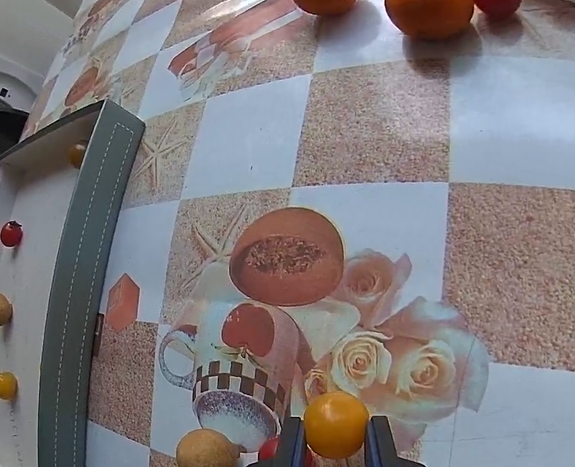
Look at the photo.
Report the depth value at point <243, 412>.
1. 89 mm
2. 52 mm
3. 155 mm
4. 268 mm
3
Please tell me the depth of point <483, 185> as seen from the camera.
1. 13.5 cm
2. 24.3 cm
1
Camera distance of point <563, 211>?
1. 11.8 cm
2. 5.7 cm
1
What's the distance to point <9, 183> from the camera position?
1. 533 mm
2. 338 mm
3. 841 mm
2
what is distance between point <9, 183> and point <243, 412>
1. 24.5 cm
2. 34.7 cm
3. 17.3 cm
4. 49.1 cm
2
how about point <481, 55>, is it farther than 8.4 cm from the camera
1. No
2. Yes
2
